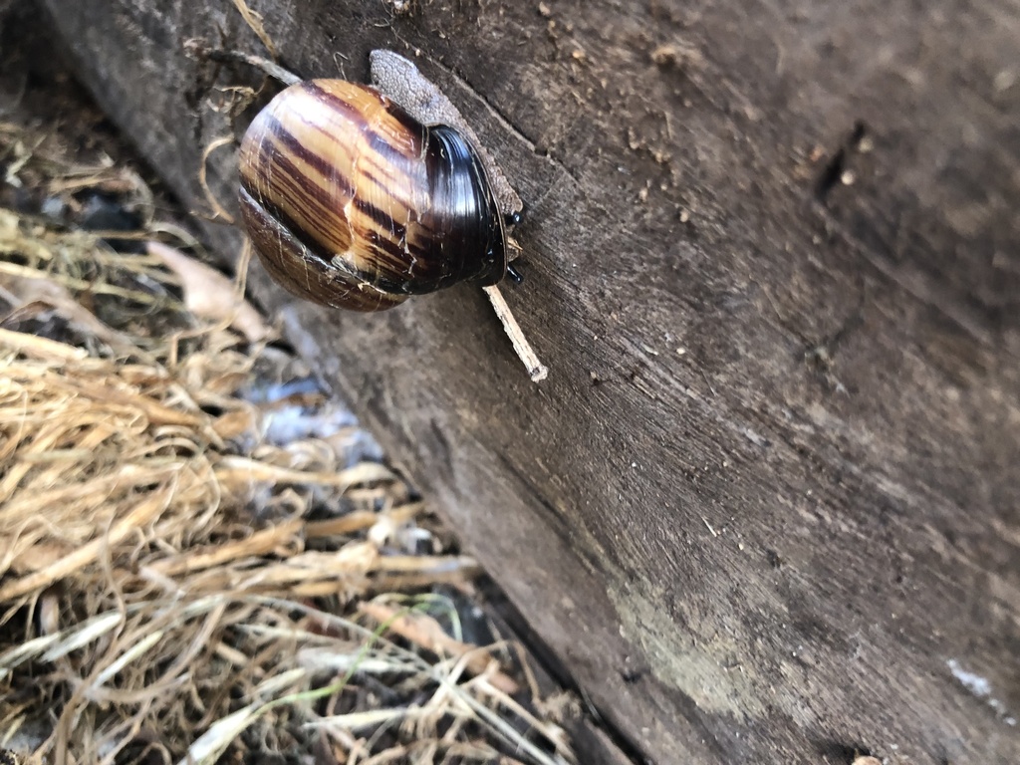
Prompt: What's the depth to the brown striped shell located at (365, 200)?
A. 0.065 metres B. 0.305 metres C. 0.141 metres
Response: A

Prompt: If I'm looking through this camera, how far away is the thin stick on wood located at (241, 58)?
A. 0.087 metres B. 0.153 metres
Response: A

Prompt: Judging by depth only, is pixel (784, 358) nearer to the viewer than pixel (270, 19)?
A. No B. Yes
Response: B

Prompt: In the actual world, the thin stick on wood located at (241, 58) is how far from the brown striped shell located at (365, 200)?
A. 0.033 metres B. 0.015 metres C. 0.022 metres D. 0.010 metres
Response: A

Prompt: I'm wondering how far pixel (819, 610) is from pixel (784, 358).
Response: 0.020 metres

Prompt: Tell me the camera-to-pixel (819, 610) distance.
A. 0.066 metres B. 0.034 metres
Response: A

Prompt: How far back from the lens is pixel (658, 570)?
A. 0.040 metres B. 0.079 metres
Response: B

